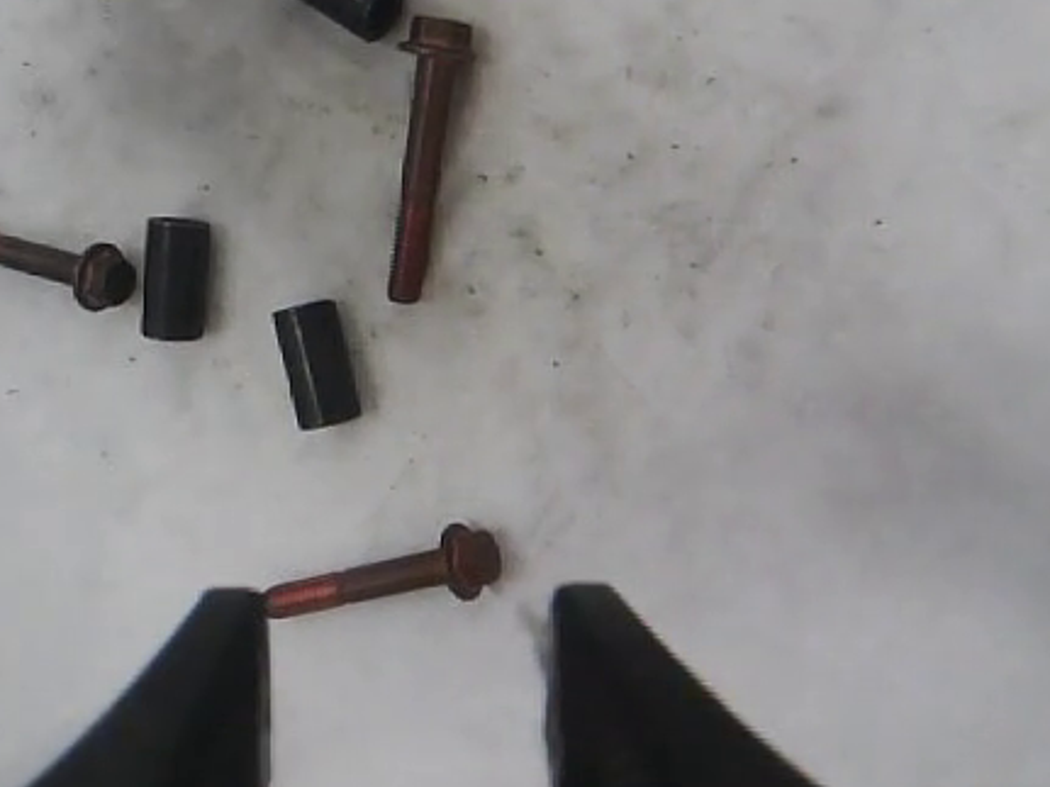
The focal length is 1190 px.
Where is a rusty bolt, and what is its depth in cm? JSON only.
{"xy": [439, 45], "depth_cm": 29.5}
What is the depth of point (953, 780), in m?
0.283
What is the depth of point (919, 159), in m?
0.270
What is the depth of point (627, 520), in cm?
30.6
